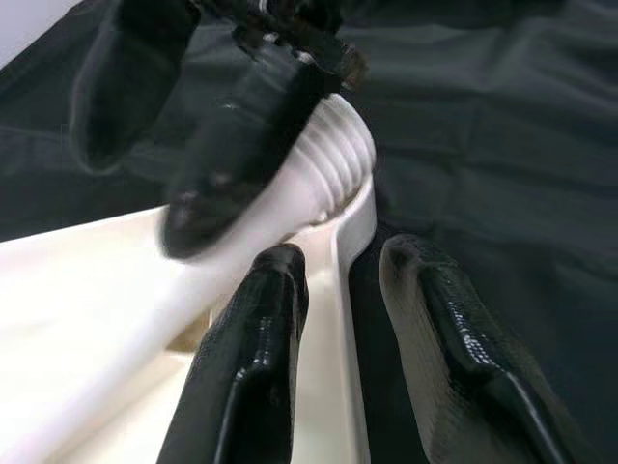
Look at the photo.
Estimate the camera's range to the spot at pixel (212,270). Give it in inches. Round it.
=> That's 5 inches.
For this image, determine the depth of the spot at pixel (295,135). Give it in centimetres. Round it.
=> Looks like 11 centimetres.
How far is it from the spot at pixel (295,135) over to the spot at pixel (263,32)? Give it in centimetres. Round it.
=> That's roughly 3 centimetres.
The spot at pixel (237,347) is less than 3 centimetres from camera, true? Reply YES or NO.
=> NO
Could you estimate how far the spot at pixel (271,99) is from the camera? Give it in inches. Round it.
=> Roughly 4 inches.
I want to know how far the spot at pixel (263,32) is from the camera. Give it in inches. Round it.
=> Around 4 inches.
